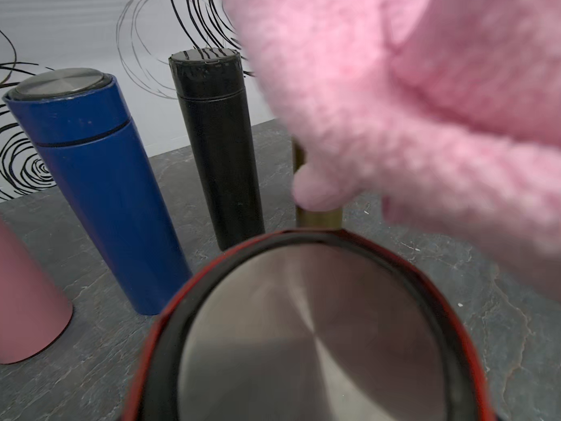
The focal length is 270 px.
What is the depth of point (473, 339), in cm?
26.8
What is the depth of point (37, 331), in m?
0.254
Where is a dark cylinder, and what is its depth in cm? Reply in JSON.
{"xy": [206, 70], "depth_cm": 23.1}
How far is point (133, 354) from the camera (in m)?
0.260
